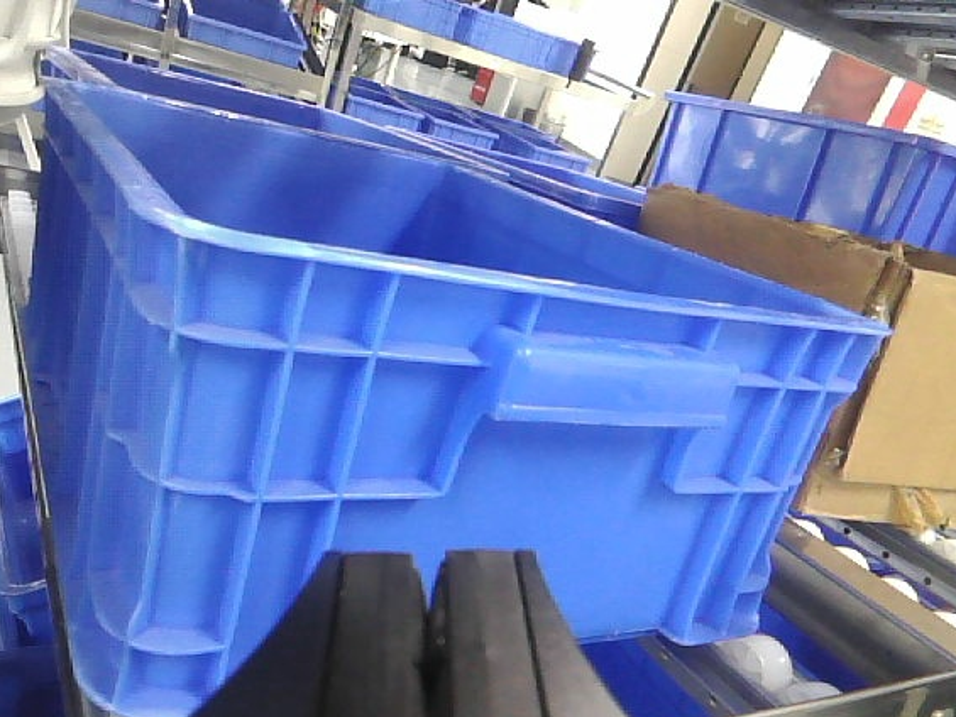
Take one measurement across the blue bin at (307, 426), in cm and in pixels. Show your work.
True span ≈ 38.8 cm
Edge pixels: (34, 387), (790, 496)
Apparent span = √((790 − 34)² + (496 − 387)²) = 764 px
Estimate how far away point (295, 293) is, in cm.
24.1
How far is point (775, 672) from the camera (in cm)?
41.4
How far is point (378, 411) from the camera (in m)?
0.27
